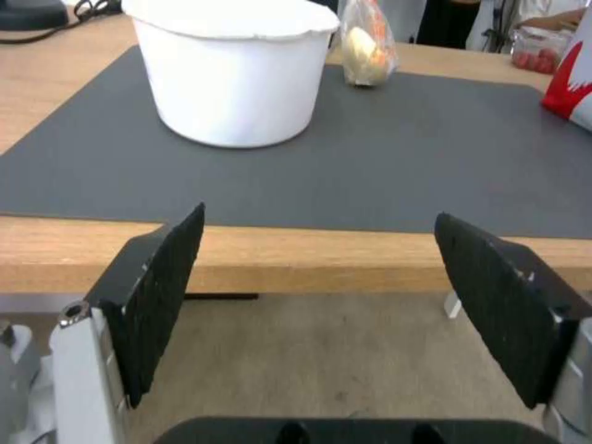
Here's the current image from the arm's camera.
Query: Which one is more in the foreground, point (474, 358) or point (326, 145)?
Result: point (326, 145)
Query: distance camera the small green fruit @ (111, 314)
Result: no small green fruit in this image
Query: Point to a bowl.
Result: (235, 68)
